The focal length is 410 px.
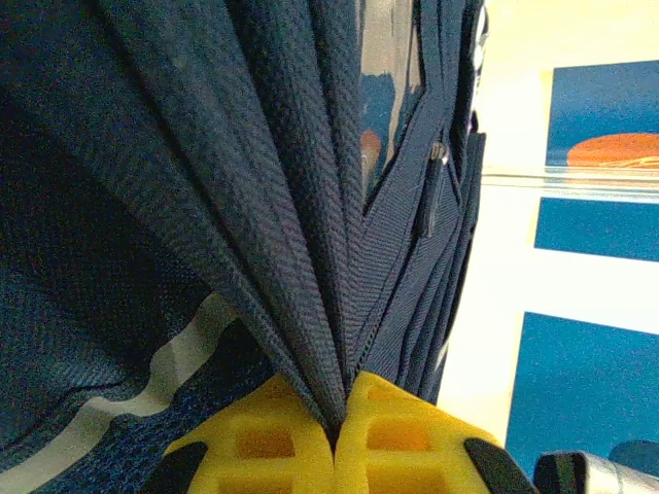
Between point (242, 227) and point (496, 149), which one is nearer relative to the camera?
point (242, 227)

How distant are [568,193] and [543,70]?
288 millimetres

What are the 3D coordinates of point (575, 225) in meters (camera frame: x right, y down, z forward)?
(0.415, -0.035, 0.681)

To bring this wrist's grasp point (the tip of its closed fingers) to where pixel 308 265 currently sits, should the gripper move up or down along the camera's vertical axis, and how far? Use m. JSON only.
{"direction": "up", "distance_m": 0.032}

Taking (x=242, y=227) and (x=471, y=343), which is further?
(x=471, y=343)

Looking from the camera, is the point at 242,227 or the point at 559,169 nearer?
the point at 242,227

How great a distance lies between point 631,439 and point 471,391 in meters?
0.22

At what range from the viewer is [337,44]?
0.06m

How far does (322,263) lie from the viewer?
68 millimetres

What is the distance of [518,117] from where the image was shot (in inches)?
22.93

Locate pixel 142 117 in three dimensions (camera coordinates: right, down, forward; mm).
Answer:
(-21, -15, 46)

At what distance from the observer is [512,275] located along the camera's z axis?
698 millimetres

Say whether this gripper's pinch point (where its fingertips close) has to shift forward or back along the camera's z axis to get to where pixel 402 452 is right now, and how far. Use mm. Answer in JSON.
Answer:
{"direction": "back", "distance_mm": 33}

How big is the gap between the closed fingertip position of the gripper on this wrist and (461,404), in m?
0.66

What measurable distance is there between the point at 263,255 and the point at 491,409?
705mm

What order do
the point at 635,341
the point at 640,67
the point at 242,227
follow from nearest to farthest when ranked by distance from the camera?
the point at 242,227 → the point at 640,67 → the point at 635,341

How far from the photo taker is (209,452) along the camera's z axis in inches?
2.41

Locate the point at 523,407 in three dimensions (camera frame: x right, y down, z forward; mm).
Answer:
(306, 254, 635)

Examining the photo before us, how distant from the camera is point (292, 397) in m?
0.08

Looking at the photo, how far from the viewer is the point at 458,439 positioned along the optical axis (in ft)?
0.21

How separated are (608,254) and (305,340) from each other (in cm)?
73.9

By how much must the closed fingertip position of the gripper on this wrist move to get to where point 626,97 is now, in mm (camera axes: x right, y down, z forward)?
(365, -219, 401)

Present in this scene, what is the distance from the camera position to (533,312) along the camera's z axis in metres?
0.67

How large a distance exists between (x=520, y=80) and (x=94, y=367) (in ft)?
1.86

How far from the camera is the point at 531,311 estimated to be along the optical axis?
0.67 m

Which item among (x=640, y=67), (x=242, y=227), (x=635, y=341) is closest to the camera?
(x=242, y=227)
